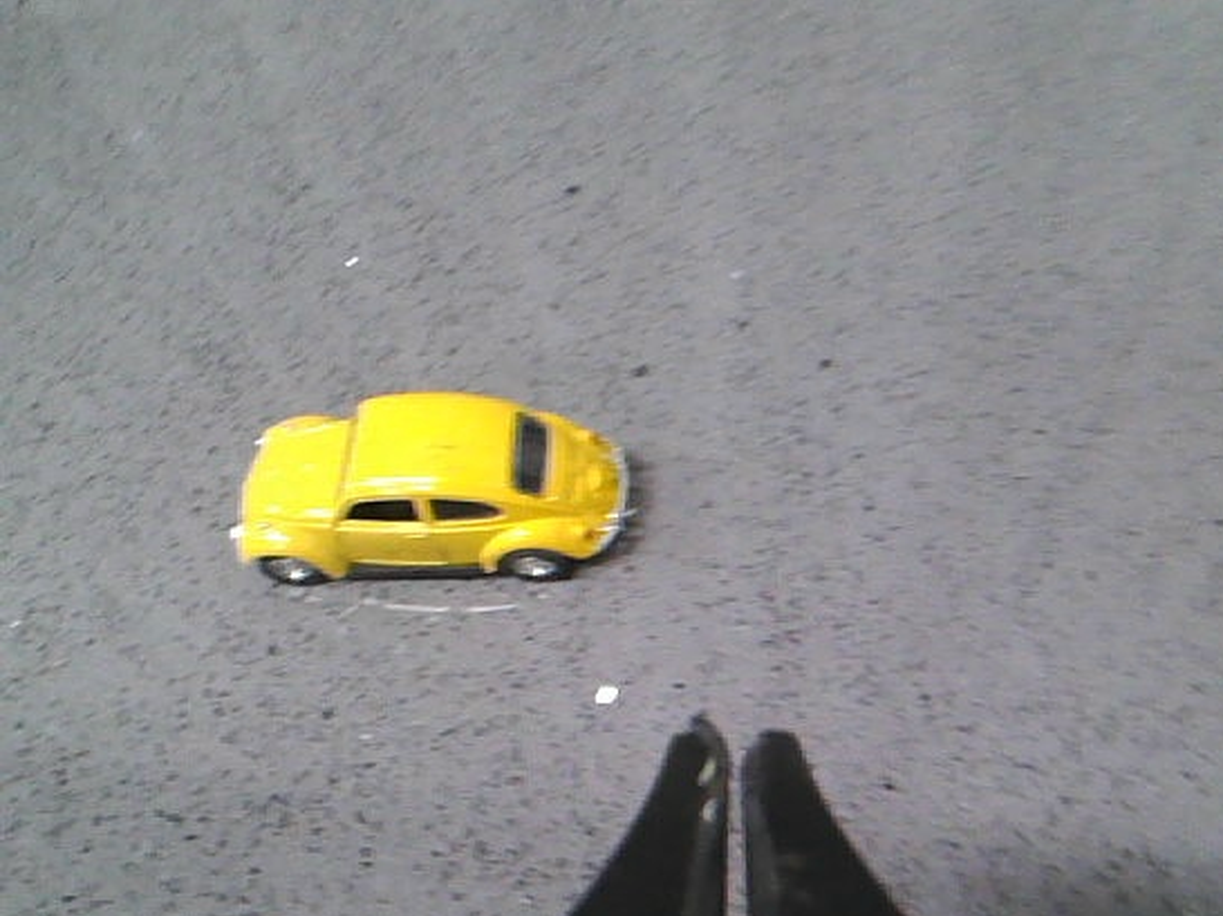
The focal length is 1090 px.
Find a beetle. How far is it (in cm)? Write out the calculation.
Pixel: (431, 491)
Opposite edges: (242, 490), (627, 483)
Span in the image = √((627 − 242)² + (490 − 483)²) = 385 px
Real span ≈ 10.7 cm
Distance from the camera = focal length × real span / span in the image = 1090 × 10.7 / 385 = 30.3 cm
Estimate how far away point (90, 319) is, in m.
0.374
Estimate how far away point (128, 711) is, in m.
0.296
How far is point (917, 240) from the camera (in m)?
0.379
